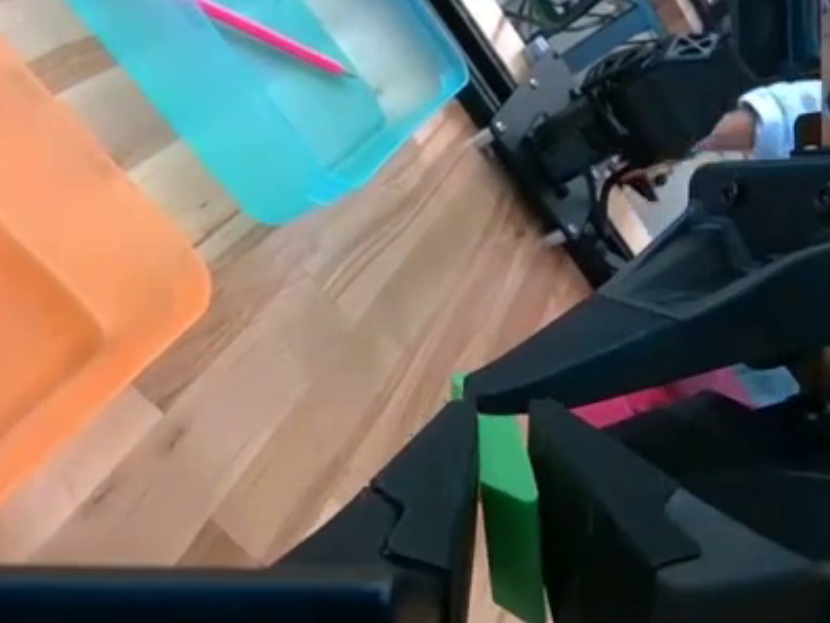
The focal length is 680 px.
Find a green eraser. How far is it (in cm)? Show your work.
Pixel: (510, 496)
Opposite edges: (503, 416), (517, 617)
Span in pixels = sqrt((517 - 503)**2 + (617 - 416)**2) = 201 px
Real span ~ 2.9 cm
Depth = focal length * real span / span in pixels = 680 * 2.9 / 201 = 9.8 cm
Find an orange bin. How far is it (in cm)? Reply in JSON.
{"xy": [1, 280], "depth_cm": 26.1}
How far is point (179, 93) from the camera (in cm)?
33.1
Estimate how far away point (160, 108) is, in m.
0.340
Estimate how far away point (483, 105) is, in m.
0.570
